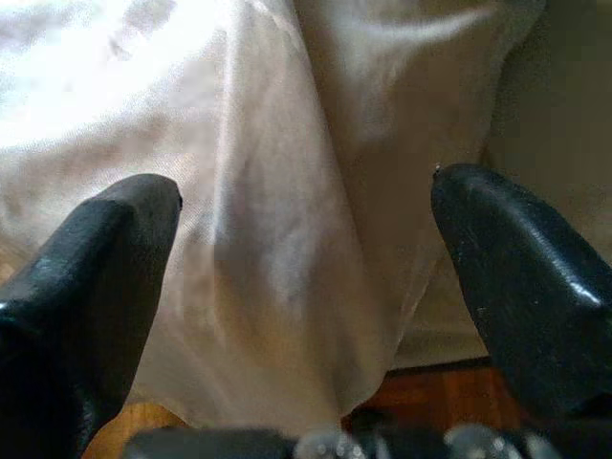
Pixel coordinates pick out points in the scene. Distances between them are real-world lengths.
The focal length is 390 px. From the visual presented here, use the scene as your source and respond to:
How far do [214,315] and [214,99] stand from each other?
69 millimetres

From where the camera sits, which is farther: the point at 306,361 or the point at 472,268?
the point at 306,361

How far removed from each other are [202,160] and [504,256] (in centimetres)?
9.1

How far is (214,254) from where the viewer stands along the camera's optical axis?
12.1 cm

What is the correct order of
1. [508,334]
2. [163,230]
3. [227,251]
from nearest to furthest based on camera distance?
[508,334] < [163,230] < [227,251]

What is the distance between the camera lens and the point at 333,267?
128 millimetres

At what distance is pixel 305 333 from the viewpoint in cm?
12.8

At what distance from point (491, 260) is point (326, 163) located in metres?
0.061

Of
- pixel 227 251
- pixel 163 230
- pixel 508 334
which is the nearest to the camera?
pixel 508 334

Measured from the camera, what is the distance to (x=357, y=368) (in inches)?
5.63

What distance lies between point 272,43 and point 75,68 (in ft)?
0.231

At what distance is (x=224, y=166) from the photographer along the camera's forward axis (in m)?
0.120

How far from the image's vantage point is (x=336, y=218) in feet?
0.406

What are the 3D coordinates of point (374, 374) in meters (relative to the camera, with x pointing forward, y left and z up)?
(0.146, -0.026, -0.056)

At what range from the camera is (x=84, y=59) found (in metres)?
0.132

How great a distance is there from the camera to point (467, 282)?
8.5cm

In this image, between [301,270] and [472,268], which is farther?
[301,270]

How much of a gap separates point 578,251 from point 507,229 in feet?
0.036

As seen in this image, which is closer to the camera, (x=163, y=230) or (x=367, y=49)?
(x=163, y=230)

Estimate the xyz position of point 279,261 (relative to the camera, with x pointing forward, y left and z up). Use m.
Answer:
(0.125, 0.008, -0.011)

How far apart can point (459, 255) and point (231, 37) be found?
3.69 inches

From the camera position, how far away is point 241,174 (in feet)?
0.391

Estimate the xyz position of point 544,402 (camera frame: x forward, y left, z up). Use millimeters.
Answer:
(63, -40, -29)
